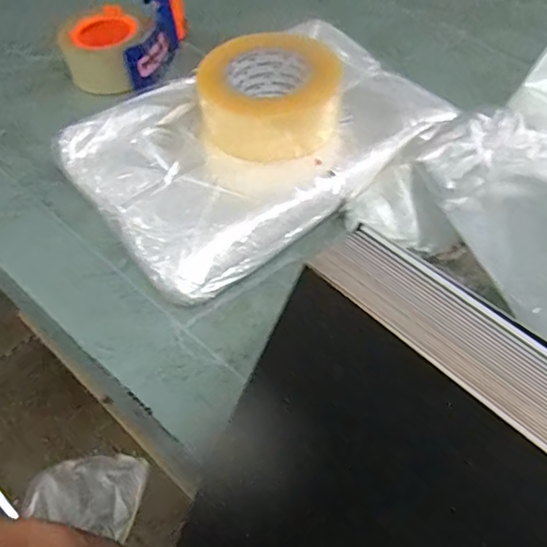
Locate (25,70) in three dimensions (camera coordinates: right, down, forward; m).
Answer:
(-0.327, -0.267, 0.704)

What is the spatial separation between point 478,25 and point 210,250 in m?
0.499

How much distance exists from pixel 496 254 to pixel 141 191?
0.974ft

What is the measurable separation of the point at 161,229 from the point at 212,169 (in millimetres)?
81

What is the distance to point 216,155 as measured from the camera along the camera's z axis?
507 millimetres

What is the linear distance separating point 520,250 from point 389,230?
0.387 feet

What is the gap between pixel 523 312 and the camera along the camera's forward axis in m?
0.368

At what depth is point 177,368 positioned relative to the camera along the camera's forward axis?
16.04 inches

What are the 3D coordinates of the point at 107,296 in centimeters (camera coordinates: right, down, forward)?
(-14.1, 1.9, 45.2)

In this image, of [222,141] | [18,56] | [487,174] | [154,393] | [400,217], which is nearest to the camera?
[487,174]

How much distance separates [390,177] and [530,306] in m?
0.158

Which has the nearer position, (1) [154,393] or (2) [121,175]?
(1) [154,393]

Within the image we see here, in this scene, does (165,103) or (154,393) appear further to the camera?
(165,103)

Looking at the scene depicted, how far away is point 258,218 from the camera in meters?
0.458

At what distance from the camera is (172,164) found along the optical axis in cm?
49.2

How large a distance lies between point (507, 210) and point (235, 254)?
0.208m

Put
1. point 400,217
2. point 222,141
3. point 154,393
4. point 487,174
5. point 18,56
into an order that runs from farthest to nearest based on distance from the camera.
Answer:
point 18,56 > point 222,141 > point 400,217 > point 154,393 > point 487,174

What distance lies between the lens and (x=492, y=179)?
0.355 meters

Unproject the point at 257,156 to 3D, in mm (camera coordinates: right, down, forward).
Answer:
(-16, -111, 506)

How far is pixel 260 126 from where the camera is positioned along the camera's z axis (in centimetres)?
49.2

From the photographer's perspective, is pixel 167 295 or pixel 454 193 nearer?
pixel 454 193

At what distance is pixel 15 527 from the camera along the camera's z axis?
15.73 inches

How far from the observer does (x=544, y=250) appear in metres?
0.356
